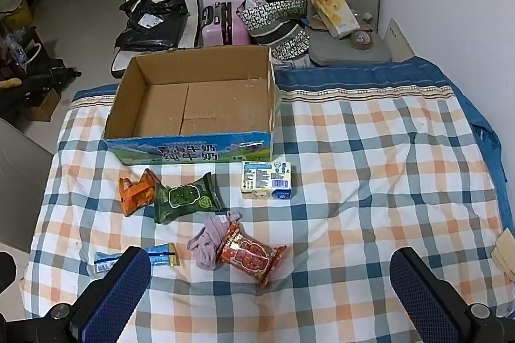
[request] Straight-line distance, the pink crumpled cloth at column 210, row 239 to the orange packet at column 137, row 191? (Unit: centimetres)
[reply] 17.2 cm
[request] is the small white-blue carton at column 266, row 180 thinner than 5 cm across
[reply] nope
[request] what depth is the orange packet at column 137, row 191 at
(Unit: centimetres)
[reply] 50.6 cm
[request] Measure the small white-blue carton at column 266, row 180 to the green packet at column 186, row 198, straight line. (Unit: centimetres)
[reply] 14.9 cm
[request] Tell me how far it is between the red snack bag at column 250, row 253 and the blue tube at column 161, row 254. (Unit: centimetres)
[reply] 16.0 cm
